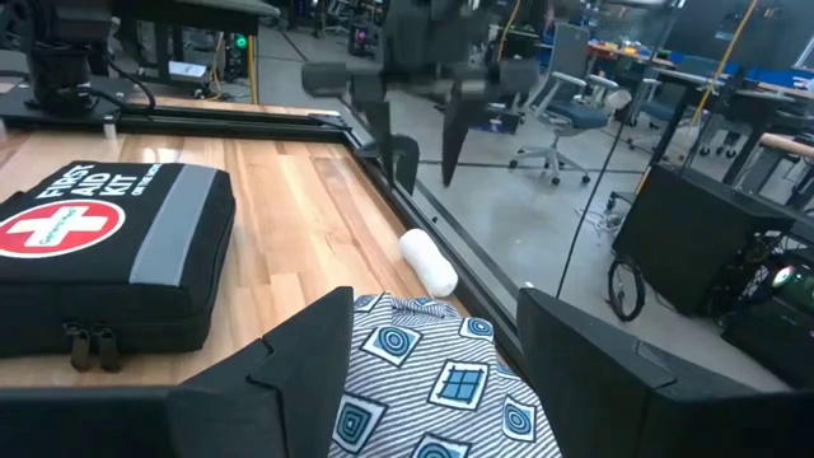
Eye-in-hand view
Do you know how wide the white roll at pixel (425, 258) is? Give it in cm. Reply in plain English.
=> The real width of the white roll at pixel (425, 258) is roughly 2.8 cm.
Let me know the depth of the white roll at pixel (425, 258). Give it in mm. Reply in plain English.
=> In this image, the depth of the white roll at pixel (425, 258) is roughly 375 mm.
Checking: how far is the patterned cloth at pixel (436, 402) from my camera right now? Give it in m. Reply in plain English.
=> Seen from the camera, the patterned cloth at pixel (436, 402) lies at a depth of 0.134 m.
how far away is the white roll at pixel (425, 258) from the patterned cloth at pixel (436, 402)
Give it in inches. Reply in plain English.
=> As the crow flies, the patterned cloth at pixel (436, 402) to the white roll at pixel (425, 258) is 9.6 in.
